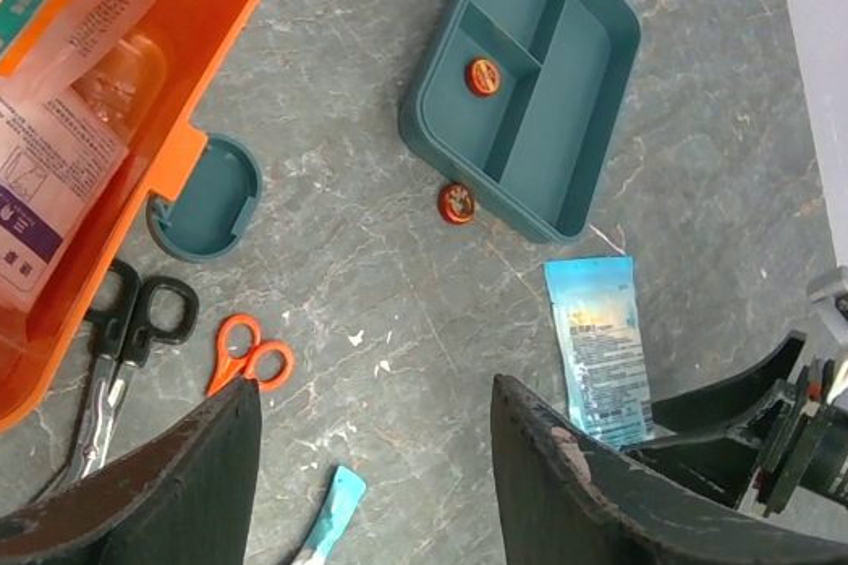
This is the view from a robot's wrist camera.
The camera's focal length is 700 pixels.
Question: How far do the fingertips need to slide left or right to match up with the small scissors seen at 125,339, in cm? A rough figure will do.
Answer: left by 12 cm

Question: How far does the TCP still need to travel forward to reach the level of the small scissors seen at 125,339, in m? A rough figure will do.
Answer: ~0.12 m

